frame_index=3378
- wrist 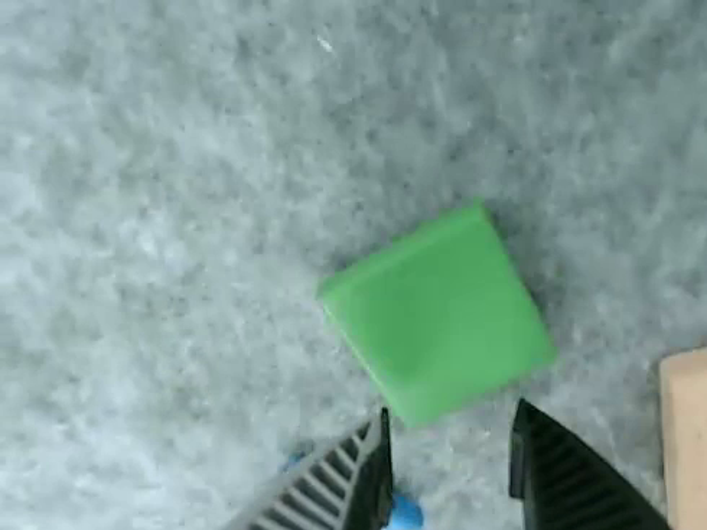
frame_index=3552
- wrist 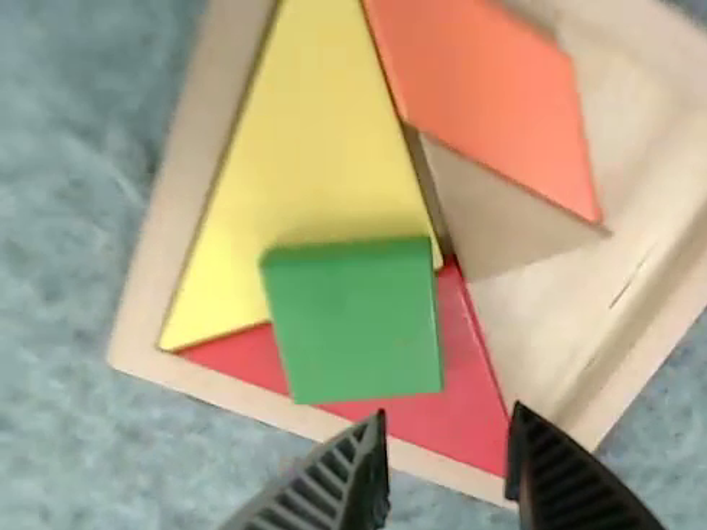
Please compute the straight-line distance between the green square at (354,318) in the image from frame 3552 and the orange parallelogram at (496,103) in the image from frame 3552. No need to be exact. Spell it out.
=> five centimetres
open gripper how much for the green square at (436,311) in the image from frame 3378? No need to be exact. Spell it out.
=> four centimetres
